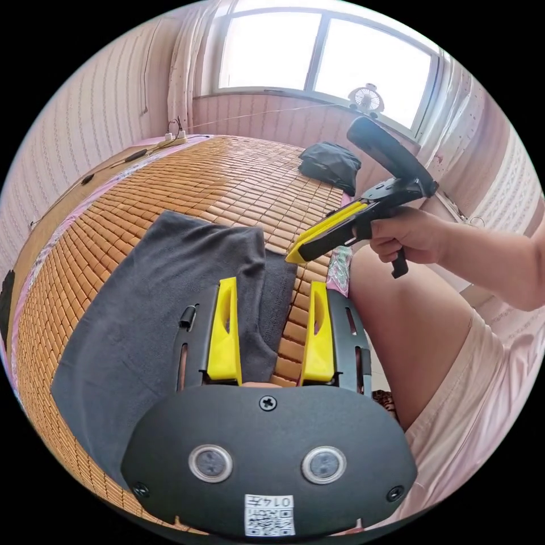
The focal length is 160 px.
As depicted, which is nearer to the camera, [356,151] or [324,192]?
[324,192]

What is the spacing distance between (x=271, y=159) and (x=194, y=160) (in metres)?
0.335

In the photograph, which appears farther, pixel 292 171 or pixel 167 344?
pixel 292 171

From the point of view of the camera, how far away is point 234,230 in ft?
0.942

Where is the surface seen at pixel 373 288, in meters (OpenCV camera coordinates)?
(0.167, 0.017, 0.242)

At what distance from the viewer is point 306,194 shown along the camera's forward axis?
43.4 cm

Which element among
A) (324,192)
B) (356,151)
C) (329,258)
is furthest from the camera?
(356,151)

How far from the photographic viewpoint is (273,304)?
22.5 cm

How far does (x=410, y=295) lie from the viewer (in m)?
0.189

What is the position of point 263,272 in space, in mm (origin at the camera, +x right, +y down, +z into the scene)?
(-18, -9, 250)

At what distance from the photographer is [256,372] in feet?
0.563

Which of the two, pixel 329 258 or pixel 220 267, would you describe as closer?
pixel 220 267

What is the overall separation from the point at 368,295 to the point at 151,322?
340 mm

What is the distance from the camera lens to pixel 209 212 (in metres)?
0.331

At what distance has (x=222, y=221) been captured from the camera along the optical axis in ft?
1.041

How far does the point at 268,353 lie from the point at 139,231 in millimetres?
370

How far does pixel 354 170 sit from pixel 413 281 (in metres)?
0.527

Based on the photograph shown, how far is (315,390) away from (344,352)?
28 millimetres

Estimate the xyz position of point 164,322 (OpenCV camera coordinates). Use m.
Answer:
(-0.150, 0.061, 0.183)

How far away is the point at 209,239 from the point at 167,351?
19.2cm

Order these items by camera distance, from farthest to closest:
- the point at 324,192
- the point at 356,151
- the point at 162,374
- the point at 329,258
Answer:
the point at 356,151, the point at 324,192, the point at 329,258, the point at 162,374

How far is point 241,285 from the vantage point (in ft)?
0.762

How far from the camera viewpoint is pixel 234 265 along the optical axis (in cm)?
24.9
